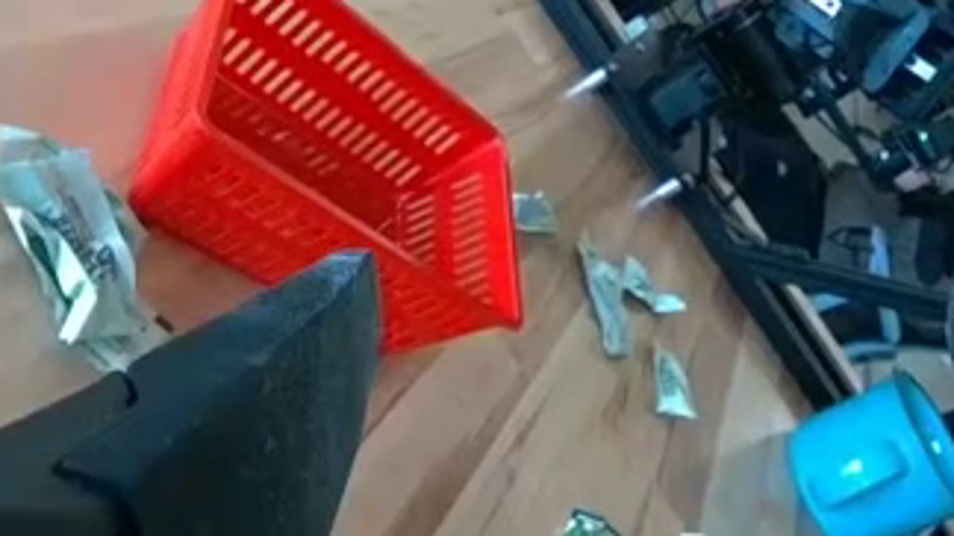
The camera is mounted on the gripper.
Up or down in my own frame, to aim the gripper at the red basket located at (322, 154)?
Down.
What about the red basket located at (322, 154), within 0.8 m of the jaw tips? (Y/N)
Y.
